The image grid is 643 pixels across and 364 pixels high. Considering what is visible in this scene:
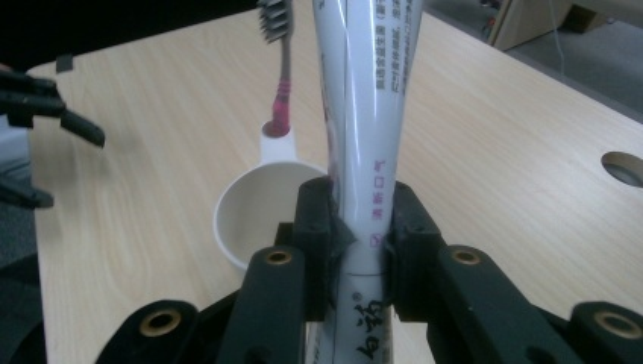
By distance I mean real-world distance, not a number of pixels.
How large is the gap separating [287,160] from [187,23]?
0.503 m

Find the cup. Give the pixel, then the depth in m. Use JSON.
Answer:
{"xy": [254, 208], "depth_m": 0.221}

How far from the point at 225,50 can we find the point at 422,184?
1.128ft

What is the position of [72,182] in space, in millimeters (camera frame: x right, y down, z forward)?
(-247, 1, 324)

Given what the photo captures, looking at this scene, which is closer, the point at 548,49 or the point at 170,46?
the point at 170,46

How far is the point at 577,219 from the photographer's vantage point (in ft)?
0.974

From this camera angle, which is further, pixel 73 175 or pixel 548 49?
pixel 548 49

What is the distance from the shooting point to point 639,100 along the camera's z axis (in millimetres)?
1549

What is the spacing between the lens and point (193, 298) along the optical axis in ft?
0.821

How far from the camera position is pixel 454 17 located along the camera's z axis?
2.204 metres

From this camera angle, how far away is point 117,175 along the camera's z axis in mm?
330

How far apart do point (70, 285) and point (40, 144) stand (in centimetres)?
19.3

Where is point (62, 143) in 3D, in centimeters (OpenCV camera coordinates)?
(-28.3, -4.2, 35.9)

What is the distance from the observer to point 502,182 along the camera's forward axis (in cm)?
32.4

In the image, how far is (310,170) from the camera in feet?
0.681

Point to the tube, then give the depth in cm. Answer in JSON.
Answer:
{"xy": [363, 114], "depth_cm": 8.0}

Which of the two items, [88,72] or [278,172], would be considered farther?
[88,72]

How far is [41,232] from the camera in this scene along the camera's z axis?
28.8cm
